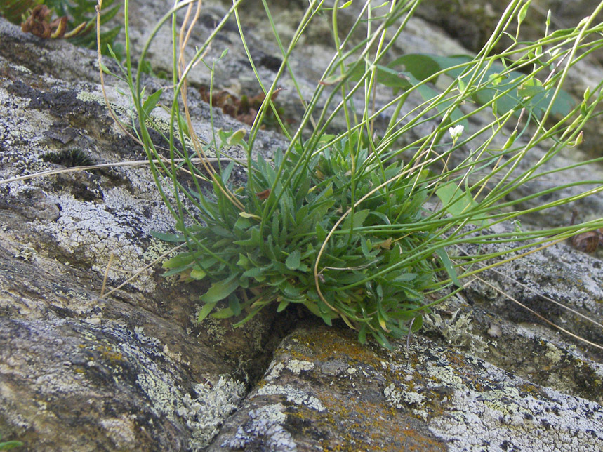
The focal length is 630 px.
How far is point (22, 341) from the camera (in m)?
0.191
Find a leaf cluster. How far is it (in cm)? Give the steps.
Location: (299, 234)
Endpoints: (183, 236), (436, 257)
Apparent size = √((436 − 183)² + (257 − 236)²) = 254 px
Physical size ≈ 9.4 cm
Distance = focal length × physical size ÷ apparent size = 630 × 9.4 ÷ 254 = 23.3 cm
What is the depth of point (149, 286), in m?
0.237
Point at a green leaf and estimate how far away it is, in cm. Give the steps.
Location: (448, 265)
Endpoints: (439, 248), (460, 286)
Apparent size = √((460 − 439)² + (286 − 248)²) = 43 px
Physical size ≈ 1.6 cm
Distance = focal length × physical size ÷ apparent size = 630 × 1.6 ÷ 43 = 23.4 cm
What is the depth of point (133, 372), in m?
0.201
